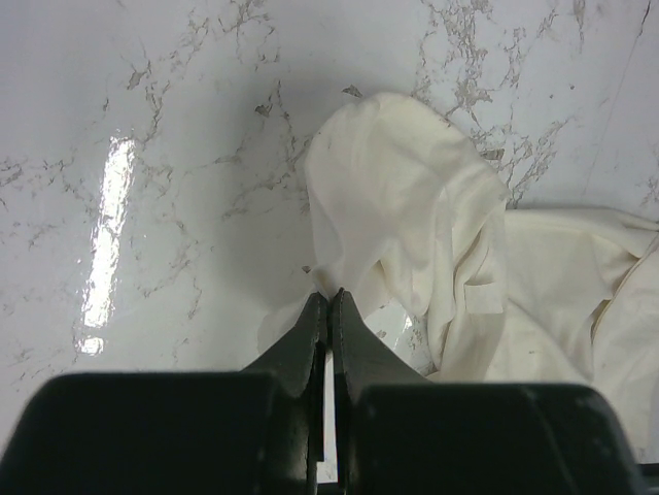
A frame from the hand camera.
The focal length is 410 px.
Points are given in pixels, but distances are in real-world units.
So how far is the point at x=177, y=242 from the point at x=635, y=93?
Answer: about 15.9 inches
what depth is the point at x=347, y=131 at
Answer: about 10.0 inches
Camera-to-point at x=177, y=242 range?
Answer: about 10.1 inches
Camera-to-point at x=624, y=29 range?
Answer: about 13.2 inches
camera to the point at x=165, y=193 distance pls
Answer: about 9.7 inches
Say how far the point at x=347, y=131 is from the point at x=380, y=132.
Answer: about 1.1 inches
